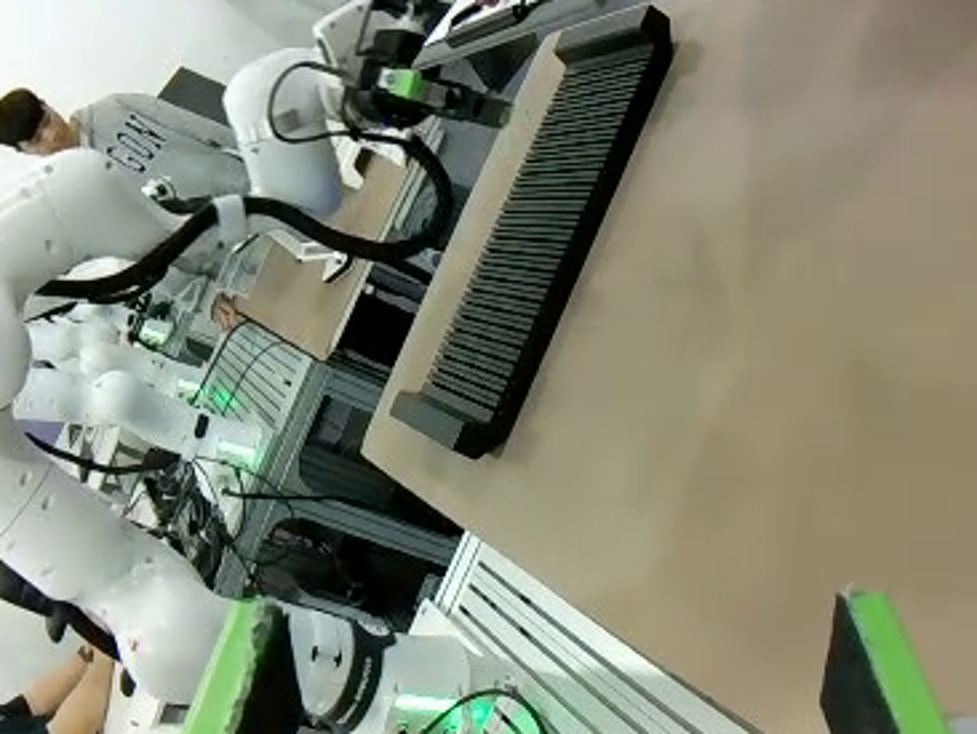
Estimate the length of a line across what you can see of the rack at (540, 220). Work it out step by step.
Physical span ≈ 48.0 cm
Edge pixels: (440, 444), (640, 8)
Span in pixels = sqrt((640 - 440)^2 + (444 - 8)^2) = 480 px
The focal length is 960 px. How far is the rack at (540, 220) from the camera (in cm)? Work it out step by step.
Depth = focal length * physical span / span in pixels = 960 * 48.0 / 480 = 96.0 cm
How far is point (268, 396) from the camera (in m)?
2.171
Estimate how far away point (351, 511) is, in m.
2.114
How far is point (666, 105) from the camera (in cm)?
90.2
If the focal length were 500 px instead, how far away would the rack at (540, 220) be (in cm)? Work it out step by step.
Depth = focal length * physical span / span in pixels = 500 * 48.0 / 480 = 50.0 cm
